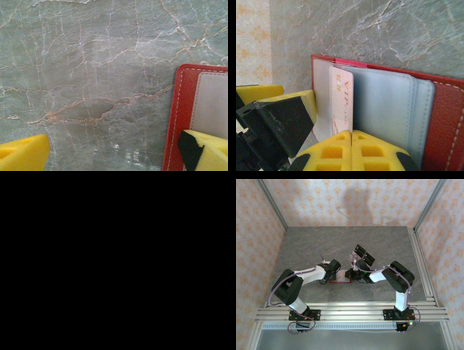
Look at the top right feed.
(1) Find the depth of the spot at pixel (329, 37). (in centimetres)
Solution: It's 14.1 centimetres away.
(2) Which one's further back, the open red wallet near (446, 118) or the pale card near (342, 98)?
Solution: The pale card is further.
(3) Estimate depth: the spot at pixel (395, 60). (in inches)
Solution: I'd say 3.1 inches.
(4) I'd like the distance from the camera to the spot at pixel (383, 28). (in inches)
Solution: It's 3.3 inches away.
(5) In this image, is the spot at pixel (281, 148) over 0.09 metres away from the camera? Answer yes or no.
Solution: yes
